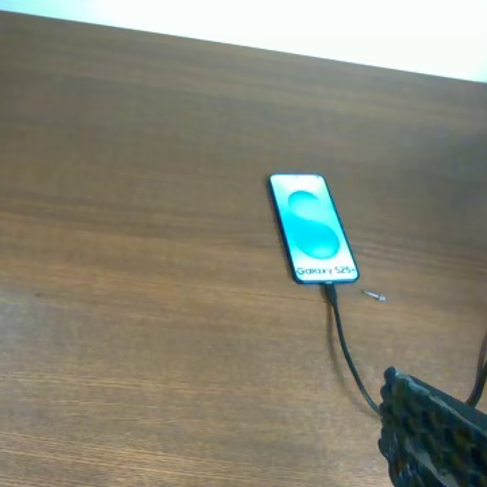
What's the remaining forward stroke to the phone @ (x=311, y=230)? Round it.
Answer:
40 cm.
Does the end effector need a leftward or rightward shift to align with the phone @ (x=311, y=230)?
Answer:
Right.
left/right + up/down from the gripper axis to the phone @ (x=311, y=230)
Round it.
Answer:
Right: 15 cm, down: 14 cm.
